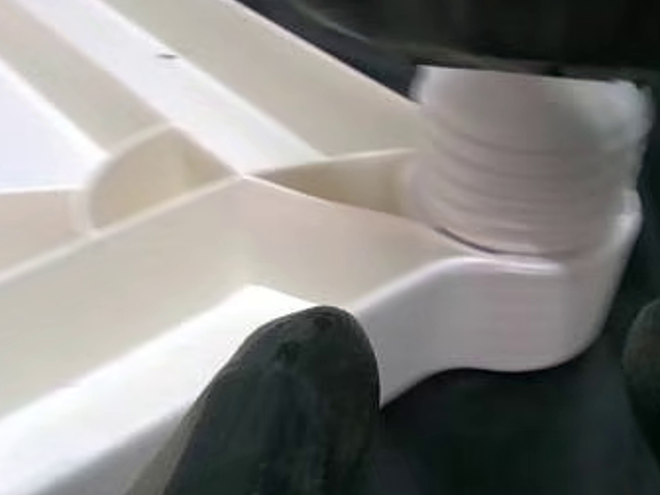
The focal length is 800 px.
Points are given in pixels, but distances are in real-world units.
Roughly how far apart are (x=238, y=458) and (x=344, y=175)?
0.411 feet

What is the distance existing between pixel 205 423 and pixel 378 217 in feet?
0.33

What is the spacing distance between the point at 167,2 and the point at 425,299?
0.17 meters

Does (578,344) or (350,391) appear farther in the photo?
(578,344)

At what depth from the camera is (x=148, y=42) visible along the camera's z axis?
0.30 meters

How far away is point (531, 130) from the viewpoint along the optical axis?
14.8 centimetres

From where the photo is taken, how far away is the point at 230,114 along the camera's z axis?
10.10 inches

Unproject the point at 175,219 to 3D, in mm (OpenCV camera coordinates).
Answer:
(-31, -6, 168)

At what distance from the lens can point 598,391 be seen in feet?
0.58

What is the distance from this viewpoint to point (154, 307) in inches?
6.79

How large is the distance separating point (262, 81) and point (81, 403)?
12.4 cm

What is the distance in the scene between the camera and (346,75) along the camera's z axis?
0.715ft

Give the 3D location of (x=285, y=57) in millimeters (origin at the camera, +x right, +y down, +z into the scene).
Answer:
(-12, -55, 238)

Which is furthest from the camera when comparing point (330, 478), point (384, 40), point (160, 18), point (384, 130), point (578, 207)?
point (160, 18)

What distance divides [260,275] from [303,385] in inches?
4.37

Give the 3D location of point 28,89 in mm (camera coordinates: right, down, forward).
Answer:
(-91, -48, 261)

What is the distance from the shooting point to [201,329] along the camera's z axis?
17.7 centimetres

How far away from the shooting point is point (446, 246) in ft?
0.54

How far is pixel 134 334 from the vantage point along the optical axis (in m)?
0.17

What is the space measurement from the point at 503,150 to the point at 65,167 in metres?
0.13

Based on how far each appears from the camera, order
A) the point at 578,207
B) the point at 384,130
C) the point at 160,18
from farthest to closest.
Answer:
the point at 160,18, the point at 384,130, the point at 578,207

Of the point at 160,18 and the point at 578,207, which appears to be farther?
the point at 160,18

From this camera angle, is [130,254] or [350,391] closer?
[350,391]
